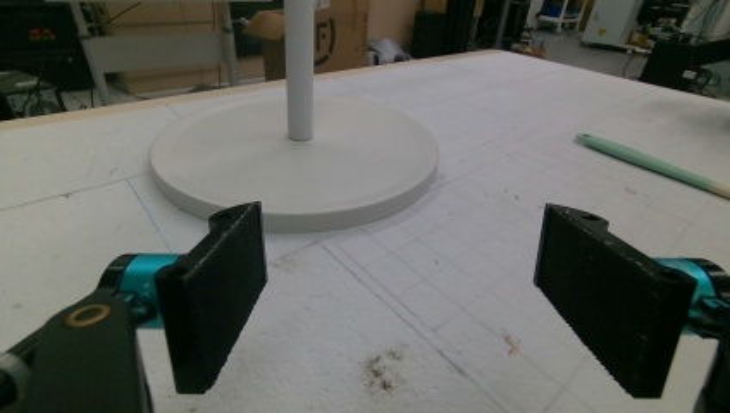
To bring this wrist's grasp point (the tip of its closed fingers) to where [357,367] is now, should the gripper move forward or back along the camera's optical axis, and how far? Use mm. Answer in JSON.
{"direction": "forward", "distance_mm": 27}

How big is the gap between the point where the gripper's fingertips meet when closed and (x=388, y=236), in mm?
97

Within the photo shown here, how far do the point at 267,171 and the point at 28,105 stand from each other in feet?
4.923

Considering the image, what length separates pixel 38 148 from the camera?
0.267 metres

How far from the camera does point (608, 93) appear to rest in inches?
19.57

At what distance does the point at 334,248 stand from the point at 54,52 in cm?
268.4

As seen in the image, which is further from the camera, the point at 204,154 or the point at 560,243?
the point at 204,154

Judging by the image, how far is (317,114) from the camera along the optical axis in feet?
1.083

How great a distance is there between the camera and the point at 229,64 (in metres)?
1.916

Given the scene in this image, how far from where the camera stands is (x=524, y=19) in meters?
4.085

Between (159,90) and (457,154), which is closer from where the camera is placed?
(457,154)

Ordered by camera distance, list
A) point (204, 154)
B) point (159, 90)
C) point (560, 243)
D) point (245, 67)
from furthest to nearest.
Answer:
1. point (245, 67)
2. point (159, 90)
3. point (204, 154)
4. point (560, 243)

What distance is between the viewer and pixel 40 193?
0.222 metres

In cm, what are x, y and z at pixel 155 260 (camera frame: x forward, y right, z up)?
(7.8, -4.4, -1.1)

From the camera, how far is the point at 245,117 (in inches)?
12.44

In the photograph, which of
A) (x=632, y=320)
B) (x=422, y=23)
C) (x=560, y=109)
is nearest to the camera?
(x=632, y=320)

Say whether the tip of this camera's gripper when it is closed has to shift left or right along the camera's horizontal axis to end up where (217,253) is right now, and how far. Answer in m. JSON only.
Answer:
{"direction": "left", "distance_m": 0.041}

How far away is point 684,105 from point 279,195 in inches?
20.82

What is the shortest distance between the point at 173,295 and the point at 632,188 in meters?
0.315

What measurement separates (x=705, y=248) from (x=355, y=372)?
222 millimetres

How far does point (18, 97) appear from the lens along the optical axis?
4.012 feet

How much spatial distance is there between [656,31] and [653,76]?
95.82 inches

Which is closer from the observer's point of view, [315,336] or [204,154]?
[315,336]

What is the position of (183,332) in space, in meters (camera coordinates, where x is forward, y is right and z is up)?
(0.068, -0.033, -0.023)

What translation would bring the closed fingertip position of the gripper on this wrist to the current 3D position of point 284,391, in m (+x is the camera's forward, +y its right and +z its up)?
(0.018, -0.038, -0.058)

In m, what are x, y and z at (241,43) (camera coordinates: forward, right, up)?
(2.526, -0.838, 1.107)

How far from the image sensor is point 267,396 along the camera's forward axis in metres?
0.130
